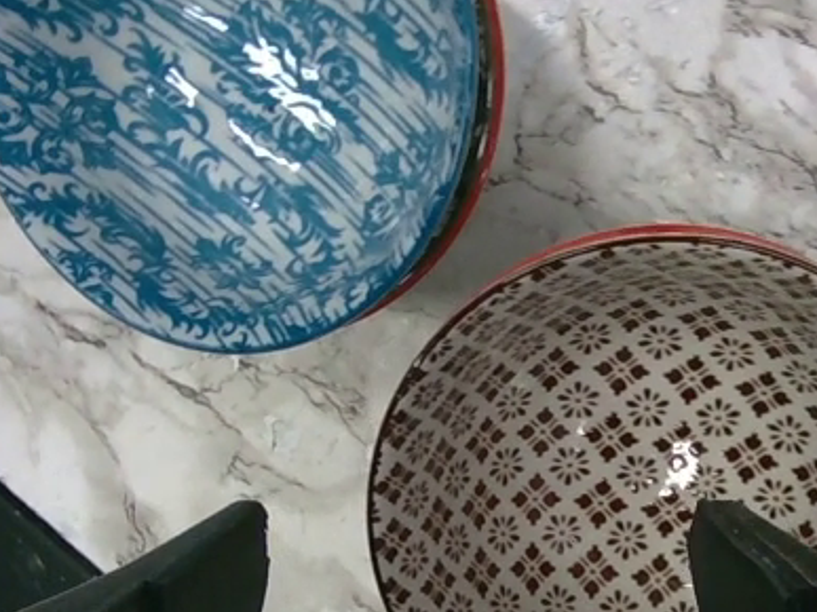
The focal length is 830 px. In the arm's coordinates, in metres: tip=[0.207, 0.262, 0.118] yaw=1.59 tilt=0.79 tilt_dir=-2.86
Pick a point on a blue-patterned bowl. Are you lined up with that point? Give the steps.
Blue-patterned bowl: at (220, 93)
Where the gripper would land if it went straight down: (543, 459)
Offset right in the picture ≈ -0.084 m
Offset up in the picture ≈ 0.092 m
Picture right, in the arm's axes = (cos(yaw), sin(yaw)) = (cos(1.59), sin(1.59)) = (-0.019, 1.000)
Picture up, in the arm's axes = (-sin(yaw), cos(yaw)) = (-1.000, -0.019)
Move = offset right · picture right + offset up · picture up = -0.084 · (-0.019, 1.000) + 0.092 · (-1.000, -0.019) = (-0.090, -0.086) m
Target = tip + move = (0.207, 0.262) + (-0.090, -0.086) = (0.117, 0.176) m
Length of the move = √((-0.090)² + (-0.086)²) = 0.124 m
Lined up (within 0.02 m)? 0.124 ≥ 0.02, so no
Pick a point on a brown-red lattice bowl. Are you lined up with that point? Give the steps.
Brown-red lattice bowl: at (642, 372)
Where the gripper would land if it went straight down: (543, 459)
Offset right in the picture ≈ 0.023 m
Offset up in the picture ≈ 0.022 m
Picture right, in the arm's axes = (cos(yaw), sin(yaw)) = (cos(1.59), sin(1.59)) = (-0.019, 1.000)
Picture up, in the arm's axes = (-sin(yaw), cos(yaw)) = (-1.000, -0.019)
Move = offset right · picture right + offset up · picture up = 0.023 · (-0.019, 1.000) + 0.022 · (-1.000, -0.019) = (-0.022, 0.023) m
Target = tip + move = (0.207, 0.262) + (-0.022, 0.023) = (0.185, 0.285) m
Length of the move = √((-0.022)² + 0.023²) = 0.032 m
Lined up (within 0.02 m)? 0.032 ≥ 0.02, so no
